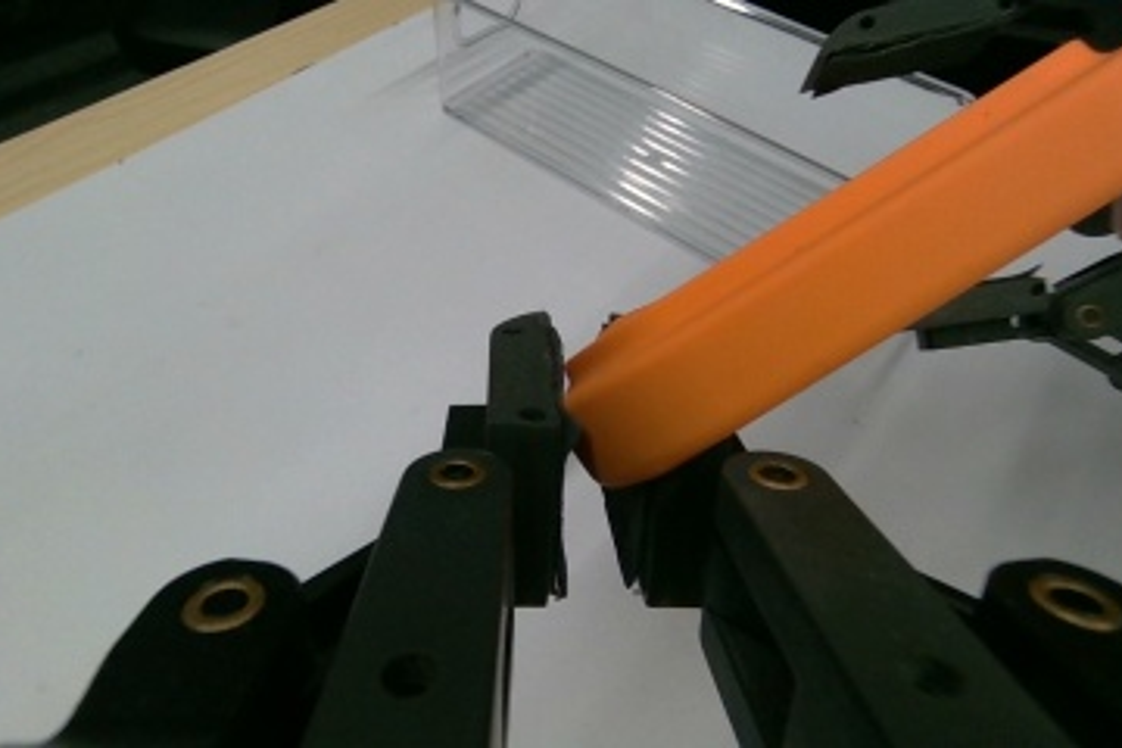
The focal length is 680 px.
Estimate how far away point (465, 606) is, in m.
0.06
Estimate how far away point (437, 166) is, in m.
0.37
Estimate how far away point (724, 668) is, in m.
0.08
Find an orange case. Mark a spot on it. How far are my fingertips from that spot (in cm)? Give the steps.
Where the fingertips would meet: pixel (593, 386), depth ≈ 11.2 cm
Orange case: pixel (1079, 129), depth ≈ 8.0 cm
Forward = object depth − fingertip depth = 8.0 − 11.2 = -3.2 cm
Right of the fingertips ≈ 5.5 cm
Down from the fingertips ≈ -3.1 cm
Distance = √(forward² + right² + down²) = √((-3.2)² + 5.5² + (-3.1)²) = 7.1 cm
